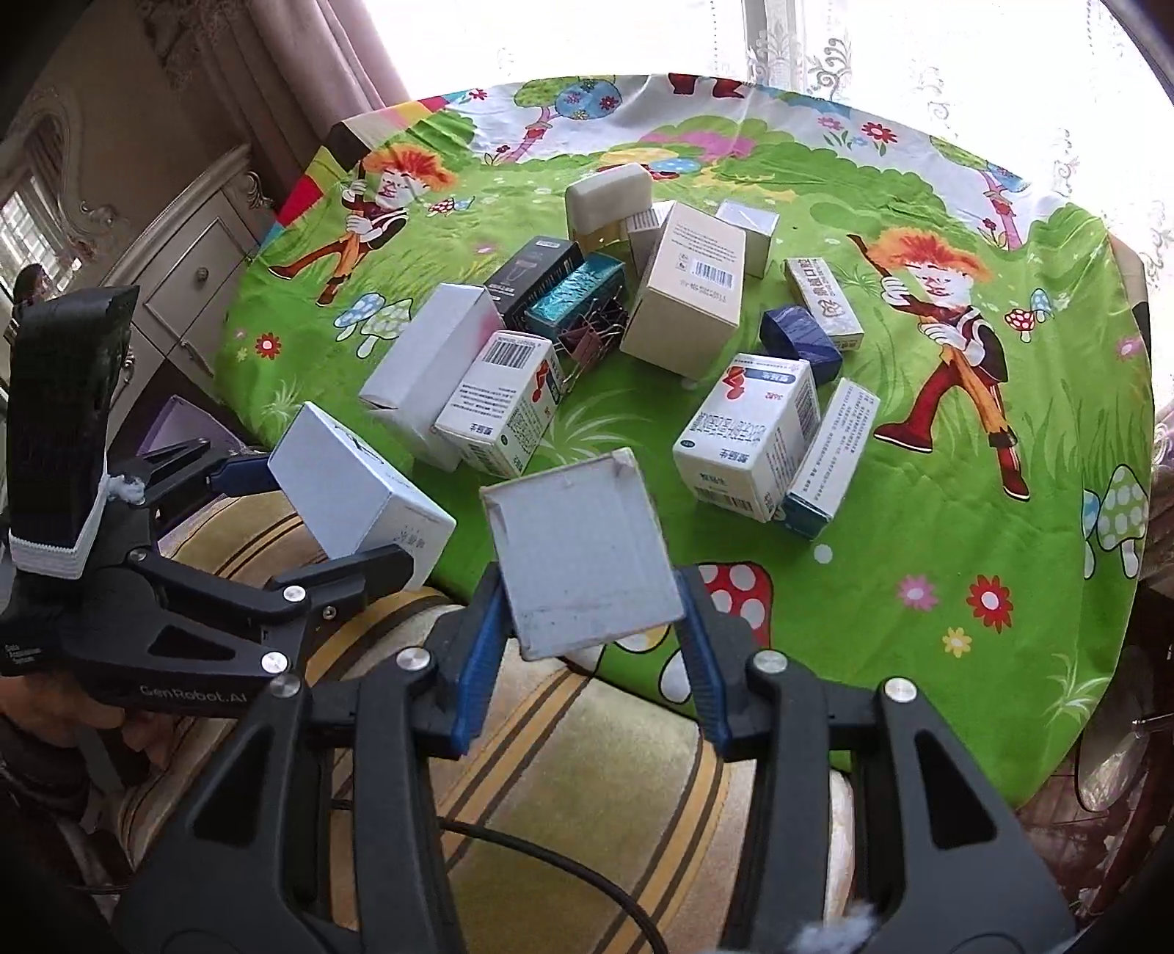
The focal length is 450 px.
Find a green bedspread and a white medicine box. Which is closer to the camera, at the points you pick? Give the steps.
Green bedspread: at (968, 588), depth ~ 16.4 cm
White medicine box: at (499, 412), depth ~ 21.9 cm
Comparison: 16.4 < 21.9
Closer: green bedspread
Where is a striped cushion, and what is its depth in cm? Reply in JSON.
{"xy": [577, 766], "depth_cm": 12.8}
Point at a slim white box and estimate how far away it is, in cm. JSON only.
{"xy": [356, 505], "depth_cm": 13.9}
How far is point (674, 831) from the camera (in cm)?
10.9
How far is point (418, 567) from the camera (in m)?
0.155
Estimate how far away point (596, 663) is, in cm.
19.1
